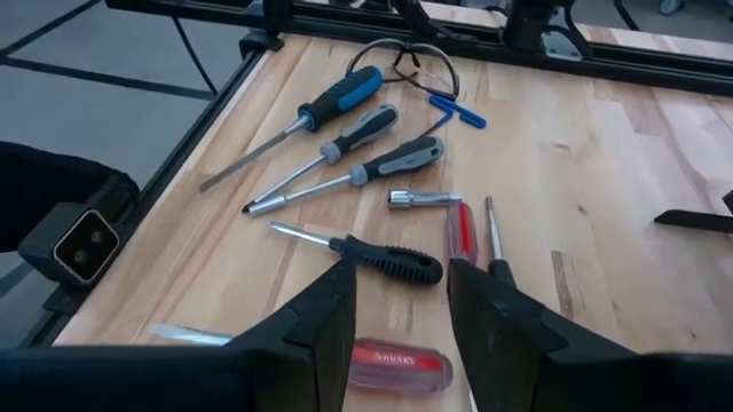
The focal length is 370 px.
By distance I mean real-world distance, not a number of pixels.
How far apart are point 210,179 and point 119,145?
4.803ft

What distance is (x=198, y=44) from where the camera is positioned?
205.9 centimetres

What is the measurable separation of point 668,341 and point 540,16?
41.7 centimetres

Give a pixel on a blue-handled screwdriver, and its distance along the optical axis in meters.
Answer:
(338,97), 0.413 meters

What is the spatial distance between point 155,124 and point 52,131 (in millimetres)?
414

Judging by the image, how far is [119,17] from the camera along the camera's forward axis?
7.321ft

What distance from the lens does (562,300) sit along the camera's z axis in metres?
0.299

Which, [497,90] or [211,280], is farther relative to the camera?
[497,90]

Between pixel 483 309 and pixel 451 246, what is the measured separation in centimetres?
23.7

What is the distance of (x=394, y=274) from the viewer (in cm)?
29.4

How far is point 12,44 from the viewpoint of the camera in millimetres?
1972

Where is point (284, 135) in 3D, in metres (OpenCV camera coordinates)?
(-0.087, -0.076, 0.386)

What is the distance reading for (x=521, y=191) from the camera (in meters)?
0.375

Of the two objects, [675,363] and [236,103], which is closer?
[675,363]

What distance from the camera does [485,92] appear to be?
0.488 meters

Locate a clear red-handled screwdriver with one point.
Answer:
[460,232]

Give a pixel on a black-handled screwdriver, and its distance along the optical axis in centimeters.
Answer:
[384, 262], 29.2 centimeters

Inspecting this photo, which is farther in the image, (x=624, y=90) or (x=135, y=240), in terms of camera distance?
(x=624, y=90)

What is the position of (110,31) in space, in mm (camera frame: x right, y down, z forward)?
(-1487, -1022, 2115)

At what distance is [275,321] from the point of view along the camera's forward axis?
6.7 cm
